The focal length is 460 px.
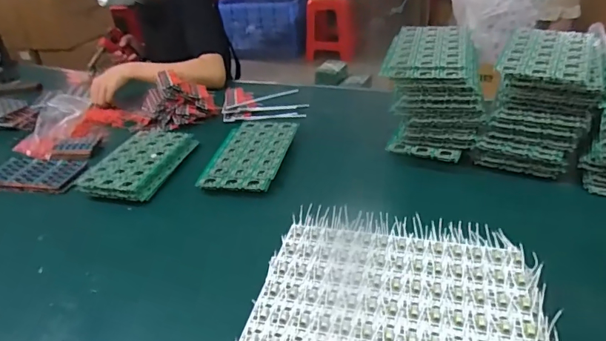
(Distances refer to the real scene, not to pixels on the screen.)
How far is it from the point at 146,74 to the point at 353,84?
1.333 metres

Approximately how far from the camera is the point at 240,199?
77.6 centimetres

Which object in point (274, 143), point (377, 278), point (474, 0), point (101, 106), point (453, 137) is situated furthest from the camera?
point (474, 0)

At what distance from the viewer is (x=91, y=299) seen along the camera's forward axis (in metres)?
0.596

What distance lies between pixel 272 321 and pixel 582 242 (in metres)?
0.561

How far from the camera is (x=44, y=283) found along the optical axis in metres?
0.619

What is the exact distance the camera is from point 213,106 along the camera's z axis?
104.5 centimetres

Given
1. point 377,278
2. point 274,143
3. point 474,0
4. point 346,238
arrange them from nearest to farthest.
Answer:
point 377,278
point 346,238
point 274,143
point 474,0

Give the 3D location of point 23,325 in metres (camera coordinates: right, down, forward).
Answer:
(-0.344, 0.190, 0.562)

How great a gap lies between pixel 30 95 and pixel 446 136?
1.181 m

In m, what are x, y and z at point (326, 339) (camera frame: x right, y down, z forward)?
(0.024, 0.172, 0.466)

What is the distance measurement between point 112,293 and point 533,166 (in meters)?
0.653

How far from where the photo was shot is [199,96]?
3.354 feet

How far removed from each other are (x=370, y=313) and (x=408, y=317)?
0.130 ft

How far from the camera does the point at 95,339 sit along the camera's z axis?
550mm

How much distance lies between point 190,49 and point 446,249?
920mm

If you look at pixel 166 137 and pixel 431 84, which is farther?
pixel 166 137

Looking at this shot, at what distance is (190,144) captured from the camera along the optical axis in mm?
896

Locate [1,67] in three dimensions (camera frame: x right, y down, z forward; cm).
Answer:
(-93.6, -31.8, 141.9)

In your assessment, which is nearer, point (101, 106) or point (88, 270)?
point (88, 270)

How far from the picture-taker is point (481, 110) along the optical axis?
2.355 ft

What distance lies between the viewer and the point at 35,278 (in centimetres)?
62.8
